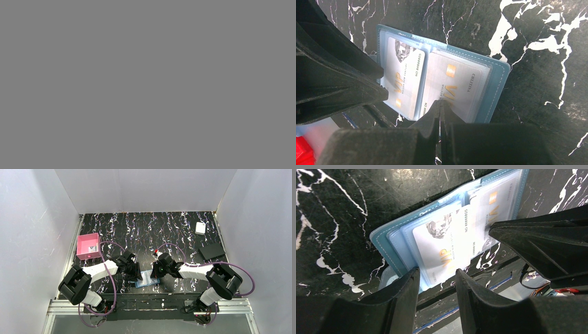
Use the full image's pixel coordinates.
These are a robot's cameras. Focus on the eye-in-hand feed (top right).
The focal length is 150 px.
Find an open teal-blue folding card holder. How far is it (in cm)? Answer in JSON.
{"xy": [498, 86], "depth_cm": 12.6}
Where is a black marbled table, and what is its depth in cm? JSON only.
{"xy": [537, 113], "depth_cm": 11.7}
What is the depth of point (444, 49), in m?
0.142
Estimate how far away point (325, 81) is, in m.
0.123
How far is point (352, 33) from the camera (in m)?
0.220
